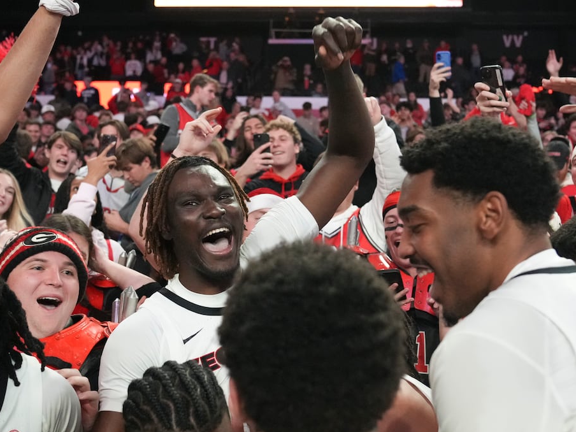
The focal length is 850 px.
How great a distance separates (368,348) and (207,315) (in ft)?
4.41

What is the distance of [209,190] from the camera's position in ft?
9.49

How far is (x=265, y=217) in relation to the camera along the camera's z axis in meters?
3.01

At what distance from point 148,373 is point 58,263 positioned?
4.73 ft

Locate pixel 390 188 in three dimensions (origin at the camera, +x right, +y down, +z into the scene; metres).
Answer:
(0.60, -0.16, 5.00)

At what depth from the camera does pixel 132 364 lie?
2.53 m

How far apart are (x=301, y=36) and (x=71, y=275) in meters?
20.5

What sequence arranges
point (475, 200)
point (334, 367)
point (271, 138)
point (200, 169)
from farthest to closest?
point (271, 138) → point (200, 169) → point (475, 200) → point (334, 367)

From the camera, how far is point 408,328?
3.24 m

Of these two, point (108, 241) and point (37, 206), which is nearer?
point (108, 241)

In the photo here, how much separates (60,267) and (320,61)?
150 centimetres

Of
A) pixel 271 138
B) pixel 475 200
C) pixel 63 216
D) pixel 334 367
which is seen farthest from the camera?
pixel 271 138

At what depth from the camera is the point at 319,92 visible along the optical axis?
802 inches

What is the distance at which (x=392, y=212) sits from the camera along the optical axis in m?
4.76

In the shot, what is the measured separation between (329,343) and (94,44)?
71.8ft

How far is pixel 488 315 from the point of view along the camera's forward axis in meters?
1.71

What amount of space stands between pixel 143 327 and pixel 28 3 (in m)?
23.0

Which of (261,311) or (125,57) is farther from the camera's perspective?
(125,57)

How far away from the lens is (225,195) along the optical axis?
9.58 ft

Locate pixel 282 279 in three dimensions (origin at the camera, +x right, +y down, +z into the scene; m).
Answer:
(-0.01, 0.11, 1.43)

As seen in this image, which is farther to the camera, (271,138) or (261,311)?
(271,138)

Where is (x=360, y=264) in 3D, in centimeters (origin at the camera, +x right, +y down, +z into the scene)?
(13, 9, 154)

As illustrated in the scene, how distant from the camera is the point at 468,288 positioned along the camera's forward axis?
1943 millimetres
